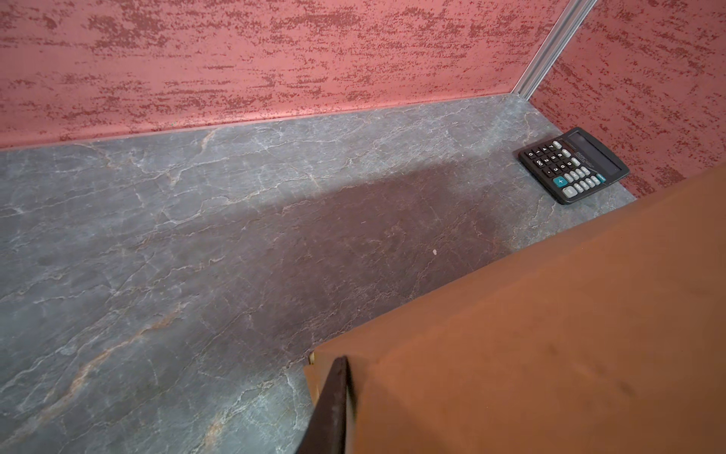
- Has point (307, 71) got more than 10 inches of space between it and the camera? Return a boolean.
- true
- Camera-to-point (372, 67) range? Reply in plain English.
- The distance from the camera to point (372, 67) comes out to 17.4 inches.
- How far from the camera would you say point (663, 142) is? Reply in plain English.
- From where the picture was taken, point (663, 142) is about 18.7 inches away.
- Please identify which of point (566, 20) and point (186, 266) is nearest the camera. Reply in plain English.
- Of point (566, 20) and point (186, 266), nearest the camera position is point (186, 266).
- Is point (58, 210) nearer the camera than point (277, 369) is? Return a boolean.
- false
